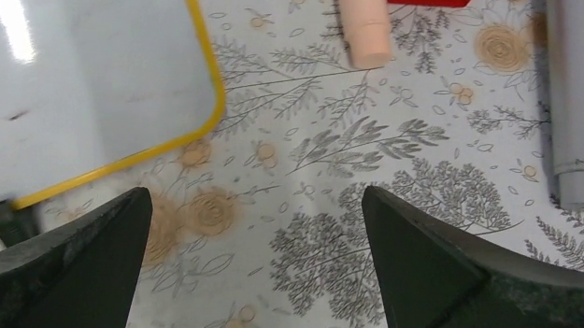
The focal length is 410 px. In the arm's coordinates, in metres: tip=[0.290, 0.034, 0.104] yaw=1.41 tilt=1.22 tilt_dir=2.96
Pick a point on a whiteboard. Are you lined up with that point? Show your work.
Whiteboard: pixel (30, 14)
Going straight down, the gripper lands at: (250, 233)
Offset right in the picture ≈ -0.102 m
Offset up in the picture ≈ 0.087 m
Picture right, in the arm's axes = (cos(yaw), sin(yaw)) = (cos(1.41), sin(1.41)) = (0.160, 0.987)
Picture up, in the arm's axes = (-sin(yaw), cos(yaw)) = (-0.987, 0.160)
Move = offset right × picture right + offset up × picture up = -0.102 × (0.160, 0.987) + 0.087 × (-0.987, 0.160) = (-0.102, -0.087) m
Goal = tip + move = (0.290, 0.034) + (-0.102, -0.087) = (0.188, -0.053) m
Length of the move = √((-0.102)² + (-0.087)²) = 0.134 m
Lined up (within 0.02 m)? 0.134 ≥ 0.02, so no
